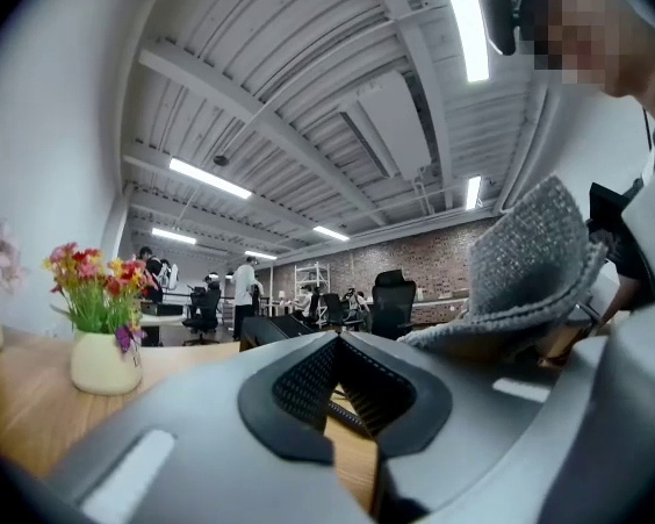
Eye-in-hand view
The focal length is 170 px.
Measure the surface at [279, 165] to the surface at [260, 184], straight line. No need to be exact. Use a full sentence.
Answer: The real-world distance between the surface at [279, 165] and the surface at [260, 184] is approximately 0.6 m.
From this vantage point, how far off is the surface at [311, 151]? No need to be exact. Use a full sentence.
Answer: The estimated depth of the surface at [311, 151] from the camera is 1.9 m.
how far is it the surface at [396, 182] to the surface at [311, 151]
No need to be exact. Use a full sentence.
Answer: Taking depth into account, the surface at [396, 182] and the surface at [311, 151] are 1.7 m apart.
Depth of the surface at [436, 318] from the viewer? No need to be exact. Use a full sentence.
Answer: Measured from the camera, the surface at [436, 318] is 3.5 m away.
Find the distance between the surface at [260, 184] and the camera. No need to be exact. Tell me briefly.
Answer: The surface at [260, 184] is at a depth of 2.7 m.
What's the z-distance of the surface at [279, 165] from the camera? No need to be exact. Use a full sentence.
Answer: The range from the camera to the surface at [279, 165] is 2.3 m.
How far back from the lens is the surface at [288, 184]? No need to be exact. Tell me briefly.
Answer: The camera depth at the surface at [288, 184] is 2.8 m.
